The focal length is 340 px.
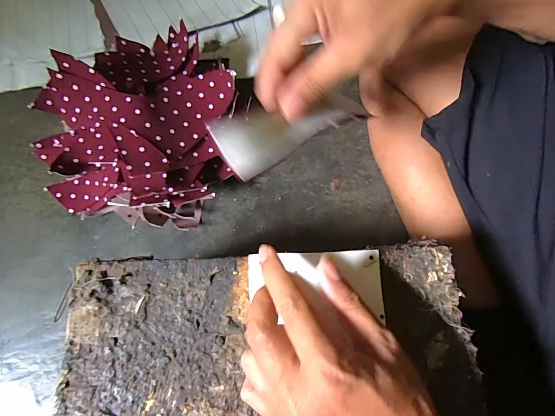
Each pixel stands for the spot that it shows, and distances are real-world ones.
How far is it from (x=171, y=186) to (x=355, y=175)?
243 mm

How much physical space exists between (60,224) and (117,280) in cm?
26.0

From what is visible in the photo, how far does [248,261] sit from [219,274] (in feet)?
0.08

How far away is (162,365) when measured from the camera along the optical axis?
251mm

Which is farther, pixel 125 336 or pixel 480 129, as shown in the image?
pixel 480 129

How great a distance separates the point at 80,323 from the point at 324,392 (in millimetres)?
192

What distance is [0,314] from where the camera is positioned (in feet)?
1.41

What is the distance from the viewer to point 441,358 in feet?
0.80

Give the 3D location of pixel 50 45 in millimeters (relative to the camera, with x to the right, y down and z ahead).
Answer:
(-354, -254, 532)

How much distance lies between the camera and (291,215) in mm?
458

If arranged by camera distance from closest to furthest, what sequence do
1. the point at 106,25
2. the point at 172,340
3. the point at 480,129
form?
the point at 172,340 → the point at 480,129 → the point at 106,25

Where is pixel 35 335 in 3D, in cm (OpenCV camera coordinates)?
(-29.9, 15.7, 42.2)

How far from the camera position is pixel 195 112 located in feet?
1.33

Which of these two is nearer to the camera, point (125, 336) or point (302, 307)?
point (302, 307)

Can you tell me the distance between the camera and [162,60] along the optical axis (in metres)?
0.45

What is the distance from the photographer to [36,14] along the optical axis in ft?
1.78

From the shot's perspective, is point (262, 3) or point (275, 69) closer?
point (275, 69)

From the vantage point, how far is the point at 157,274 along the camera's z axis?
26.9 cm

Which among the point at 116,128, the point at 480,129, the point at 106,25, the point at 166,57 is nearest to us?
the point at 480,129

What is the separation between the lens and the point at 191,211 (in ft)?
1.47

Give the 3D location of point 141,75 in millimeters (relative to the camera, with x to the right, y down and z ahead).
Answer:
(-167, -163, 420)

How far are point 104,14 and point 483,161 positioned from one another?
0.58 metres

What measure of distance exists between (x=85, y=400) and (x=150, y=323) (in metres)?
0.07
